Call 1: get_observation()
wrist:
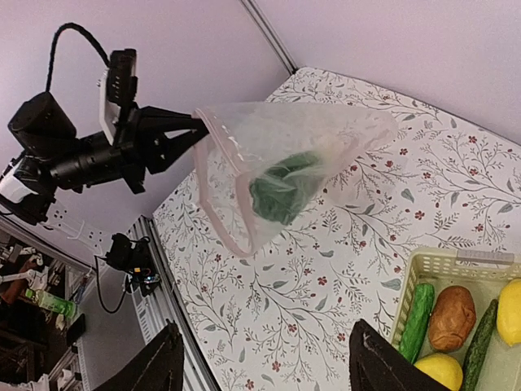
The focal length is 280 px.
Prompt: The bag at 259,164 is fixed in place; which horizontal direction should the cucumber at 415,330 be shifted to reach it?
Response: left

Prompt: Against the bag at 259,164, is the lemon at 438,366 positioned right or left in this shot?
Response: right

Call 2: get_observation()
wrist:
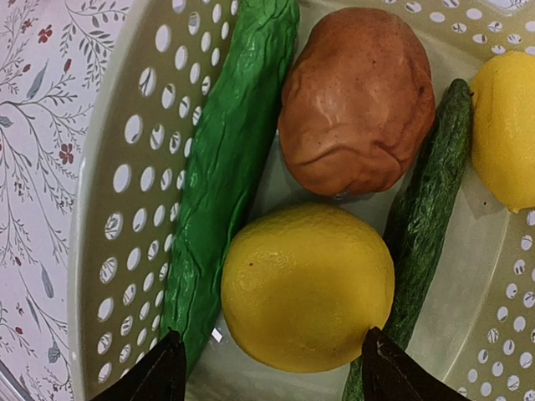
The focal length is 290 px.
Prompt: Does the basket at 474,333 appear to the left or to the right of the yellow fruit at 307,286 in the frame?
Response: right

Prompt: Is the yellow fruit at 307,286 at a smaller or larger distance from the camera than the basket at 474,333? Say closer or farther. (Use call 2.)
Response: closer

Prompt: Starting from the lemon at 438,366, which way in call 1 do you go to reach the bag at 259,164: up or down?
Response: up

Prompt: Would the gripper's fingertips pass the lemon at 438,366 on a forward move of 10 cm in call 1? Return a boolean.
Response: true

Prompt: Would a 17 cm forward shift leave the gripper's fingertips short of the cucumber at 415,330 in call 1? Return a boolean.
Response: false

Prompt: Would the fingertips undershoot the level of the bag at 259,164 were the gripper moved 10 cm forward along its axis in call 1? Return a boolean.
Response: true

